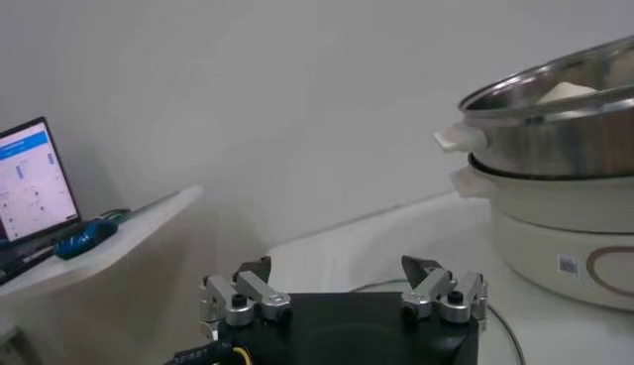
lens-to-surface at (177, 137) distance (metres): 0.726
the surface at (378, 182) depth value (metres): 0.724
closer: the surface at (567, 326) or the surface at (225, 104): surface at (567, 326)
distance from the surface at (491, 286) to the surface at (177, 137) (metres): 0.665
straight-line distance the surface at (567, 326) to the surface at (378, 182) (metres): 0.446
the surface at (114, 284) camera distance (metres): 0.848
